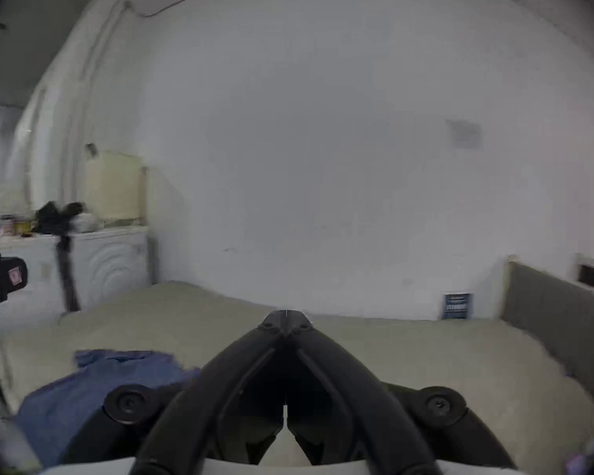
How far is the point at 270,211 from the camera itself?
1165 millimetres

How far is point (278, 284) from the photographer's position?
1.194 meters

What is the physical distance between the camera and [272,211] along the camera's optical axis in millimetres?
1162

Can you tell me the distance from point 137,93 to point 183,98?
0.671 m

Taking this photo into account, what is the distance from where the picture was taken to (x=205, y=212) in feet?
4.167

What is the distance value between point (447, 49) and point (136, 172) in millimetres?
2195

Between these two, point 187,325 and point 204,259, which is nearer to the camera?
point 187,325

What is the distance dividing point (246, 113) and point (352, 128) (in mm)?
613

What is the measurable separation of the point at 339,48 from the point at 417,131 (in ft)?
2.196

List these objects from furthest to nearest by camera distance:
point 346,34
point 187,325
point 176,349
point 346,34 > point 187,325 > point 176,349

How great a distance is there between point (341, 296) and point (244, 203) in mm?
722

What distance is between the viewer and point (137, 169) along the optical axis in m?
1.254

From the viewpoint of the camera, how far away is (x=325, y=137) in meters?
1.053

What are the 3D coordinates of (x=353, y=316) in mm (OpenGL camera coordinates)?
(295, -414, -1100)

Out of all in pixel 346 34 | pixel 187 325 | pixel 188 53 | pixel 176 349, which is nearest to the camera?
pixel 176 349

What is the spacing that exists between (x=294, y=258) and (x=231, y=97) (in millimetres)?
1043

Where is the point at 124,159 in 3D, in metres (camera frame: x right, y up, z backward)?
(-1.142, 0.489, -1.118)

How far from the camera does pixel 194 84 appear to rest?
120.5cm

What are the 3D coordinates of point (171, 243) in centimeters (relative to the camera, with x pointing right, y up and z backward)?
(-85.0, -5.9, -136.9)

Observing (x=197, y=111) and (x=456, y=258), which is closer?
(x=456, y=258)

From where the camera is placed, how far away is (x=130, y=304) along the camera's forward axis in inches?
34.70

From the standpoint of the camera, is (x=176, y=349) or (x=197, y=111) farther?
(x=197, y=111)

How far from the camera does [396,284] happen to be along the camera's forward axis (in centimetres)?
105.3
